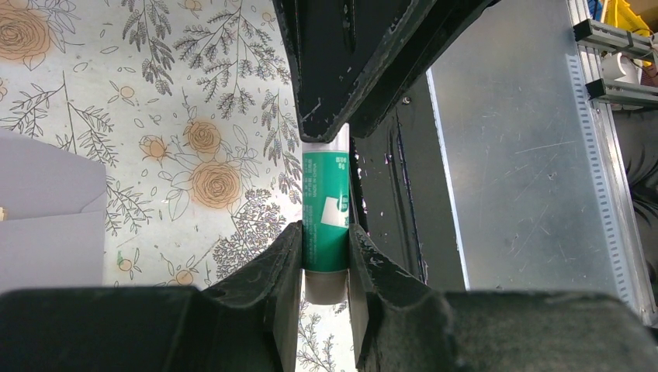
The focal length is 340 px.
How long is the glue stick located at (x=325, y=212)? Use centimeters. 6.4 centimeters
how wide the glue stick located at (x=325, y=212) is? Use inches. 0.7 inches
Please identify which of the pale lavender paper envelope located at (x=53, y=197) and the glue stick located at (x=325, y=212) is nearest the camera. The glue stick
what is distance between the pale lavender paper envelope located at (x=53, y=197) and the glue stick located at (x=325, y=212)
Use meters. 0.210 meters
